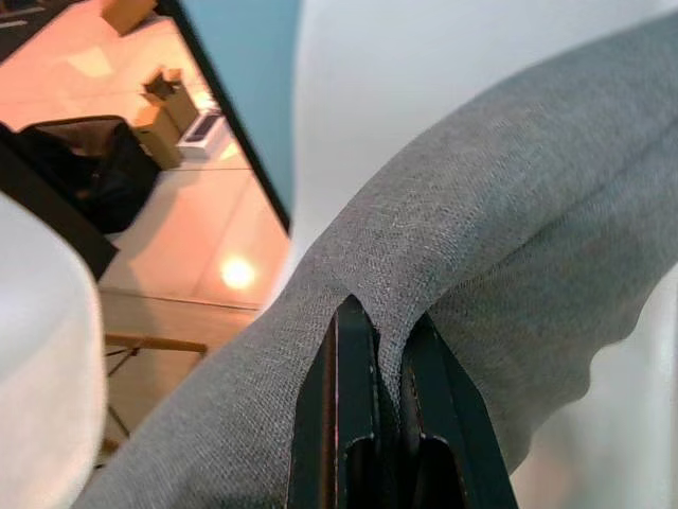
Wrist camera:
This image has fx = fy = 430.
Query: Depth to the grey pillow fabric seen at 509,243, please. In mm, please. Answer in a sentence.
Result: The camera sees the grey pillow fabric seen at 509,243 at a depth of 103mm.
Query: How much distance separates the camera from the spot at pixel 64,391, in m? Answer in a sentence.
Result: Along the camera's viewing axis, the spot at pixel 64,391 is 0.604m out.
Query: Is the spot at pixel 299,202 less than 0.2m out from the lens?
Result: no
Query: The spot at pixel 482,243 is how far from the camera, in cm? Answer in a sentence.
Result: The range from the camera to the spot at pixel 482,243 is 9.7cm.
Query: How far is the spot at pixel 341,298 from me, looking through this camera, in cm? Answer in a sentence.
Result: The spot at pixel 341,298 lies at roughly 10.2cm from the camera.
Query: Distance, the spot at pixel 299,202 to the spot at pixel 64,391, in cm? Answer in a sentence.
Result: The segment joining the spot at pixel 299,202 and the spot at pixel 64,391 has a length of 43.7cm.
